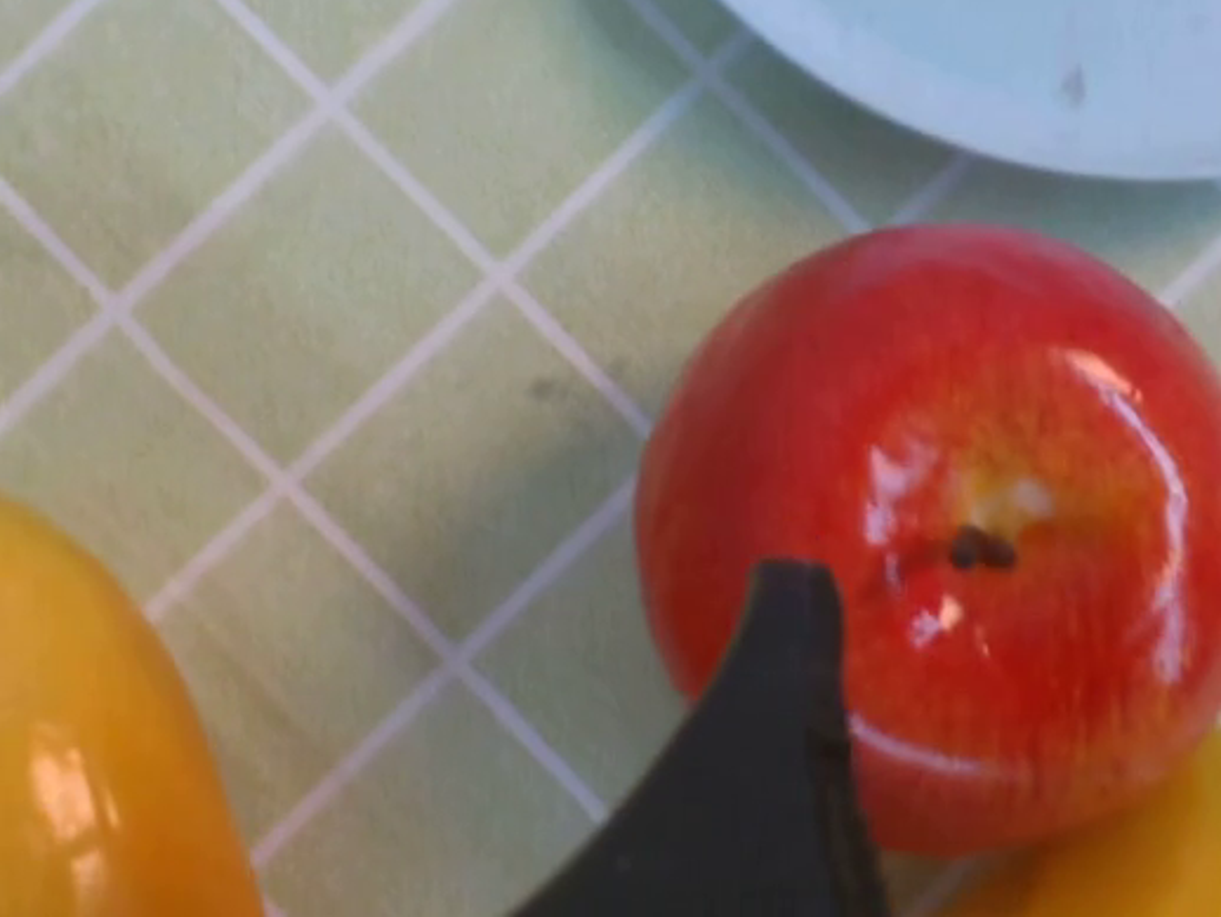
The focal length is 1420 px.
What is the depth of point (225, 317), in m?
0.234
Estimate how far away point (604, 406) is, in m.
0.232
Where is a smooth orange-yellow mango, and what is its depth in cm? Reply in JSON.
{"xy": [109, 821], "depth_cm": 18.7}
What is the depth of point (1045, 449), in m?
0.172
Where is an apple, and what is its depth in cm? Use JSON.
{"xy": [958, 416], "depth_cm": 17.1}
